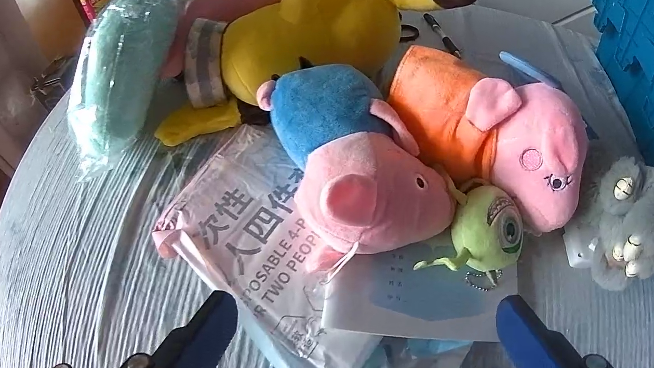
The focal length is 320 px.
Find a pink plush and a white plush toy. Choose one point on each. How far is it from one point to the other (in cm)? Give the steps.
Pink plush: at (364, 191), depth ≈ 19.8 cm
White plush toy: at (627, 207), depth ≈ 18.9 cm
Offset across the image ≈ 21.0 cm
Depth offset = 19.8 - 18.9 = 0.9 cm
Straight-line distance = √(offset across the image² + depth offset²) = √(21.0² + 0.9²) = 21.0 cm
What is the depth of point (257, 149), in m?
0.317
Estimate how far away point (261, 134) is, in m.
0.330
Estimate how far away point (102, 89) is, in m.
0.219
